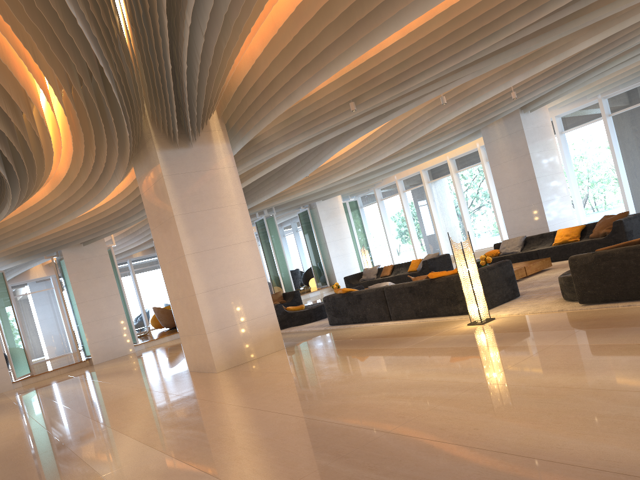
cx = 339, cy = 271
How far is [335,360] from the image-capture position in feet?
22.8

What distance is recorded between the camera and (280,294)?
16.9 m

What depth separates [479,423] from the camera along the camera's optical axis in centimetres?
354

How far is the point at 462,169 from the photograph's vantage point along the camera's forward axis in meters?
18.8

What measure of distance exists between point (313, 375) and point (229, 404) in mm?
1005

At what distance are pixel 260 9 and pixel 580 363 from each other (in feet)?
15.1

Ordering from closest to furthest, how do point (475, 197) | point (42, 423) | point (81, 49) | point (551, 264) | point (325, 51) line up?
point (81, 49) → point (325, 51) → point (42, 423) → point (551, 264) → point (475, 197)

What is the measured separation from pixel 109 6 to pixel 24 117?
544 centimetres

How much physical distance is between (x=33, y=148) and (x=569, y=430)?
9.63 meters

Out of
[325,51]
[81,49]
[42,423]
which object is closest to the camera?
[81,49]

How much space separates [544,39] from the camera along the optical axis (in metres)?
7.98

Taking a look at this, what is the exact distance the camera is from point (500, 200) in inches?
581

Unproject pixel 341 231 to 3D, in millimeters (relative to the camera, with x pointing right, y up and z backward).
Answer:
(94, 1611, -22082)

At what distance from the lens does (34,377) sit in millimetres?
15757

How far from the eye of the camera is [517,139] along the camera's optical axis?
13.9m

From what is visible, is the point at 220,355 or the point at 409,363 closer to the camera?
the point at 409,363

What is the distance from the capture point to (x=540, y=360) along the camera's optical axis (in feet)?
15.0

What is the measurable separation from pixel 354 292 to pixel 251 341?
1.98 m

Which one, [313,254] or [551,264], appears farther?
[313,254]

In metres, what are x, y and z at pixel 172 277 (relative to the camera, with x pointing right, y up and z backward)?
(-2.74, -0.10, -9.14)

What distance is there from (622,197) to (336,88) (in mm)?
9543

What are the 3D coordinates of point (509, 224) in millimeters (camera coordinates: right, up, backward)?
(4506, 1255, -14704)

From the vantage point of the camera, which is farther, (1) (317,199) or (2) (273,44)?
(1) (317,199)
